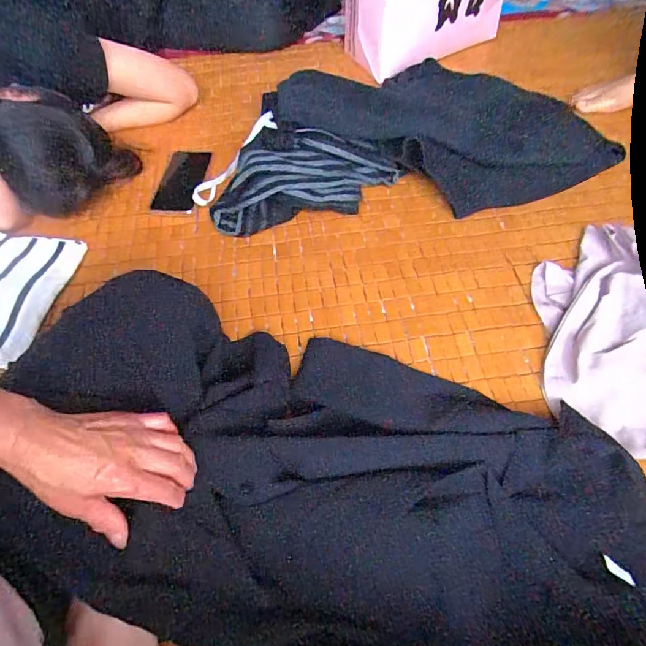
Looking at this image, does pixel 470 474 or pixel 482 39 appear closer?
pixel 470 474

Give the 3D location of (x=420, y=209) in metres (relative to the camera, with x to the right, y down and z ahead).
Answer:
(0.161, -0.187, 0.720)

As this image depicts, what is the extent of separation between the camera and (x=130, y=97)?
851 mm

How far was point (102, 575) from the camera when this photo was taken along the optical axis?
36.8 cm

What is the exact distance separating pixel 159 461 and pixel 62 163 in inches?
24.37

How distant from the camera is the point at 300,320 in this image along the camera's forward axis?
0.60m

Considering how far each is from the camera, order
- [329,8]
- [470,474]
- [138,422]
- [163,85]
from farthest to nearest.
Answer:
[329,8] → [163,85] → [470,474] → [138,422]

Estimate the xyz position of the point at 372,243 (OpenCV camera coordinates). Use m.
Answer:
(0.079, -0.126, 0.686)

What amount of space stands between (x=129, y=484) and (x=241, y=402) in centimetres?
14.4

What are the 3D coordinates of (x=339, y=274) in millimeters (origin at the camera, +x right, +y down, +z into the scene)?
(25, -71, 648)

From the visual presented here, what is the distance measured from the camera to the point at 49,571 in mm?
355

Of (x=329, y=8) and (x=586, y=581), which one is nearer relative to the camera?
(x=586, y=581)

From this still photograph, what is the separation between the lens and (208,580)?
39.3cm

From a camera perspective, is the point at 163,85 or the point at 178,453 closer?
the point at 178,453

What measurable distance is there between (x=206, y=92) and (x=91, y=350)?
75.1 centimetres

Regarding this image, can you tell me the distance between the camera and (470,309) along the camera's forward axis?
604 mm

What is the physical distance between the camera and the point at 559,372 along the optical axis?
52.5 cm

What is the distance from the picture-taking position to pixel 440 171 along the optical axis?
73.0 cm

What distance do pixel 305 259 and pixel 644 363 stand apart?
17.91 inches

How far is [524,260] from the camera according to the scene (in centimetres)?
65.6

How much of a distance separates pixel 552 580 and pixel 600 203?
1.950 ft

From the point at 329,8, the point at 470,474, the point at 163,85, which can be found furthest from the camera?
the point at 329,8
